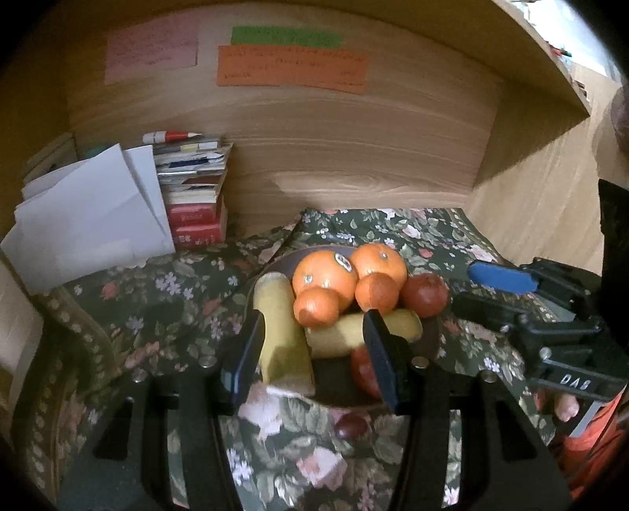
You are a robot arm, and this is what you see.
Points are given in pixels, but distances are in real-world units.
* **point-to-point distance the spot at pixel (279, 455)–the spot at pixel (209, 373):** 0.119 m
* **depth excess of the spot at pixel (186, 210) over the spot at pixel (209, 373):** 0.180 m
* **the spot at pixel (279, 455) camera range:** 0.128 m
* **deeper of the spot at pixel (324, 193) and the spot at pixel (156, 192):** The spot at pixel (324, 193)
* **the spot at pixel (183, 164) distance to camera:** 0.214 m
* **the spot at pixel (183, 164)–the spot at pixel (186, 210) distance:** 0.057 m
